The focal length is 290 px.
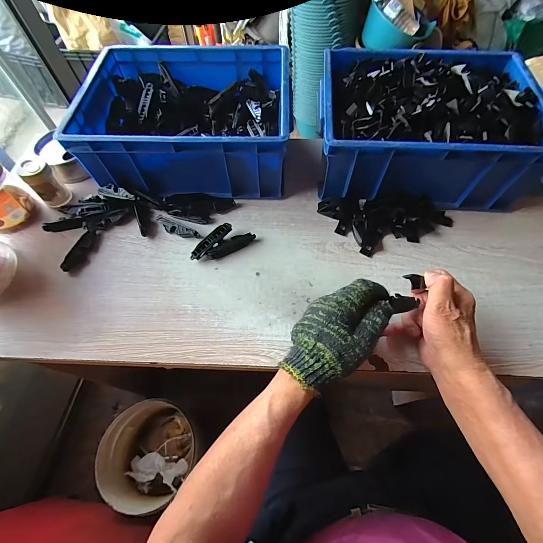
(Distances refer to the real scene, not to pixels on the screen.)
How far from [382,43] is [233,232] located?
4.139 ft

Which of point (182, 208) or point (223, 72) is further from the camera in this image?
point (223, 72)

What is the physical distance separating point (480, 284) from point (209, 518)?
461mm

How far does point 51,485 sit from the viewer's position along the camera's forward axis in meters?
0.90

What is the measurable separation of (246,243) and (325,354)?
0.23m

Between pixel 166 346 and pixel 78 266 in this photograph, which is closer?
pixel 166 346

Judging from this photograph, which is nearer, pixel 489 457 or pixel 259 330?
pixel 489 457

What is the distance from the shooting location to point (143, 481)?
0.83 metres

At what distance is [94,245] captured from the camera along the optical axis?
476 millimetres

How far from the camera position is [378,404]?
1067 mm

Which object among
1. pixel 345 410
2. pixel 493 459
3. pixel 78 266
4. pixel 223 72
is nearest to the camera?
pixel 493 459

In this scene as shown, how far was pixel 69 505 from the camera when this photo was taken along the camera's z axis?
788 millimetres

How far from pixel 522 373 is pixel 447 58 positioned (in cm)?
50.8

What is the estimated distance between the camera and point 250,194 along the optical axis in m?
0.51

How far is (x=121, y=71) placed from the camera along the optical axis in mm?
555

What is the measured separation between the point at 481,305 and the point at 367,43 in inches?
53.01

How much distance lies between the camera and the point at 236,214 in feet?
1.67

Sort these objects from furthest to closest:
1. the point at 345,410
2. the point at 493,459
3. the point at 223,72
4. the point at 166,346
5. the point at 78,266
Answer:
the point at 345,410
the point at 223,72
the point at 78,266
the point at 166,346
the point at 493,459

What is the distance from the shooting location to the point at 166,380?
39.56 inches

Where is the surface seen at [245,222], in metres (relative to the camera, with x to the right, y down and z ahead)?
(-0.045, -0.085, 0.500)

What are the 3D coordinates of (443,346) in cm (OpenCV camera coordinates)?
(18.8, 8.2, 31.5)

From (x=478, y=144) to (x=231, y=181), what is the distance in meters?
0.36

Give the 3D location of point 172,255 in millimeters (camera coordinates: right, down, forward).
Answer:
(-160, -25, 469)
